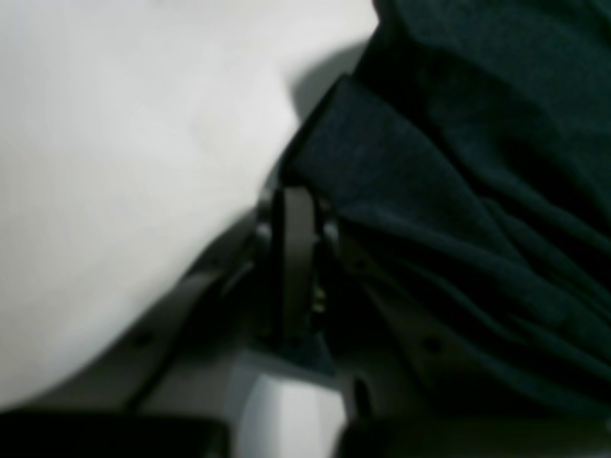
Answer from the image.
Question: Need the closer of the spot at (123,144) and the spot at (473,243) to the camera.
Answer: spot at (123,144)

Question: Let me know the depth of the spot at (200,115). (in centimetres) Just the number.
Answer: 12.0

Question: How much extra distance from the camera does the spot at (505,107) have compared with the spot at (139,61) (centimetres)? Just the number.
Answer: 3.4

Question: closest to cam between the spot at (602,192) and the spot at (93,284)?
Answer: spot at (93,284)

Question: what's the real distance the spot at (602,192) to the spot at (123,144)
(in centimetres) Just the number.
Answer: 20.2

